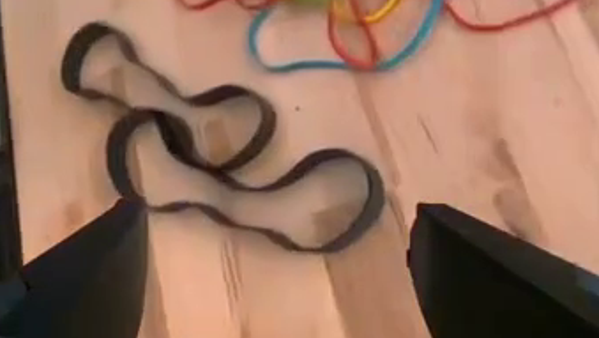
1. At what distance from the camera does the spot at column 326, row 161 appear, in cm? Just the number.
26.4
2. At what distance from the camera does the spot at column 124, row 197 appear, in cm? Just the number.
30.4
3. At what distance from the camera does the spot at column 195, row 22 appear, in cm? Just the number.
30.6
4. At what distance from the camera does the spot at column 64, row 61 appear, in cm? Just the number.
33.6
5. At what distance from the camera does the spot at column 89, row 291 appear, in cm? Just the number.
7.1
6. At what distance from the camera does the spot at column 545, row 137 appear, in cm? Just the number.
23.2
